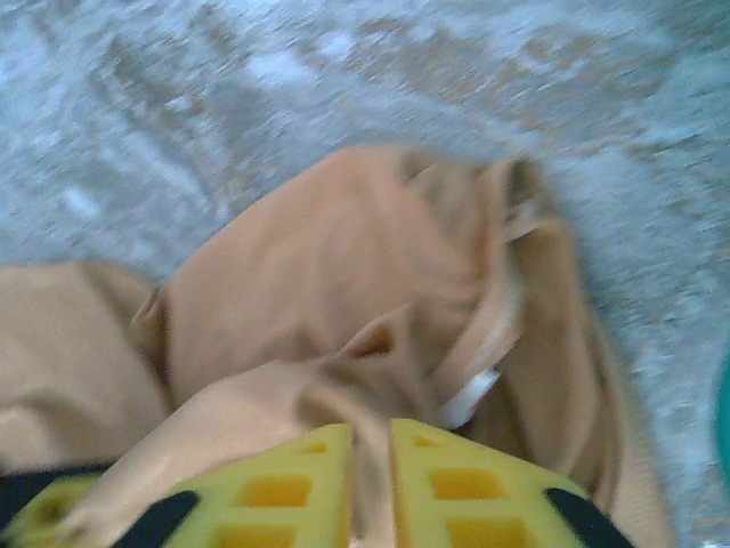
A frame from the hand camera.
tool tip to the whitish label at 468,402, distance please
2.6 inches
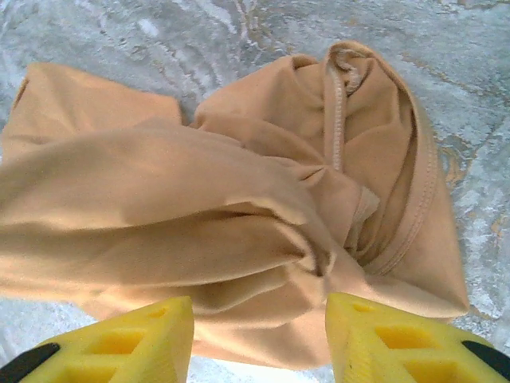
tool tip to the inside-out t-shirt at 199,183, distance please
1.9 inches
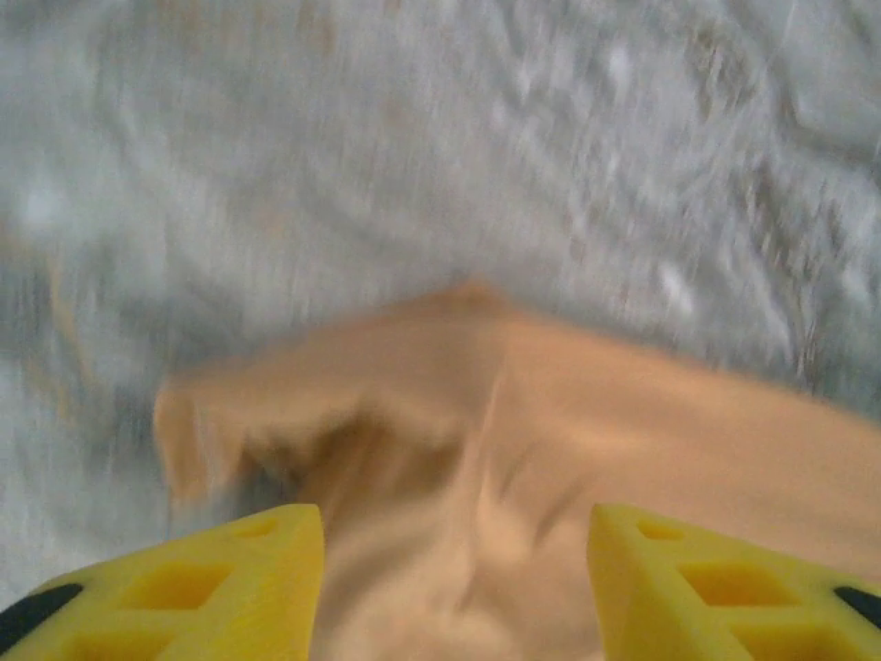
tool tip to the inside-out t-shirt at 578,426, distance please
5.6 inches
